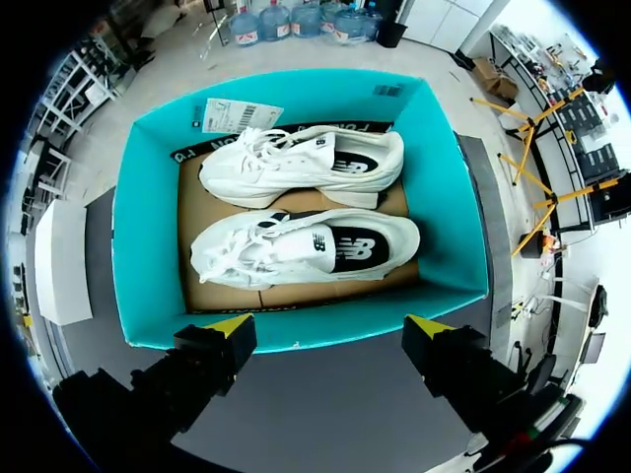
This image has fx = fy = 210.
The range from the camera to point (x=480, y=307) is 13 inches.
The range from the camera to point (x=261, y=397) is 11 inches.
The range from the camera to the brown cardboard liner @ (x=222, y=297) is 11 inches.
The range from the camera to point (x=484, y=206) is 14 inches.
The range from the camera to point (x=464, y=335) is 3 inches.
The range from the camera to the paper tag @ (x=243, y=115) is 9 inches.
